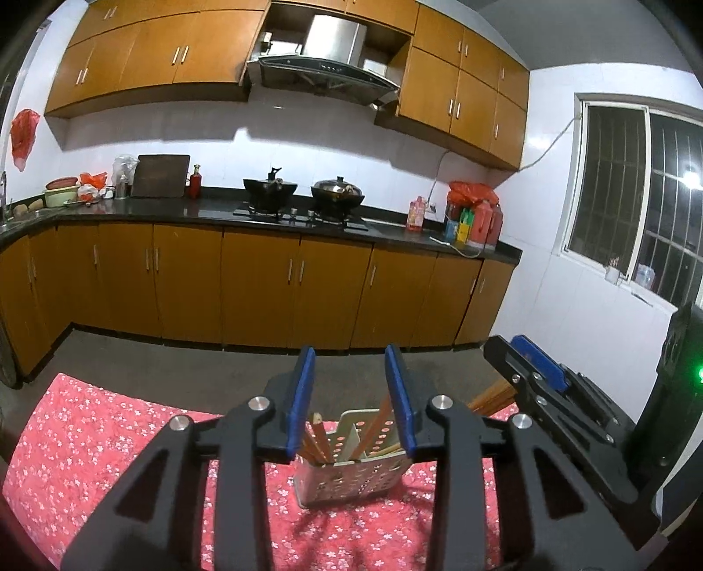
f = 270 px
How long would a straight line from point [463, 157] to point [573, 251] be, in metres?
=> 1.158
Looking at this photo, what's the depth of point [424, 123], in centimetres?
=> 138.5
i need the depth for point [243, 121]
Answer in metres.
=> 1.419
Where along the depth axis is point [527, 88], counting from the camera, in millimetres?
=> 1404
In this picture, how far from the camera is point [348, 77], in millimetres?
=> 1127
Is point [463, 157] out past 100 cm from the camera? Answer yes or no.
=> yes
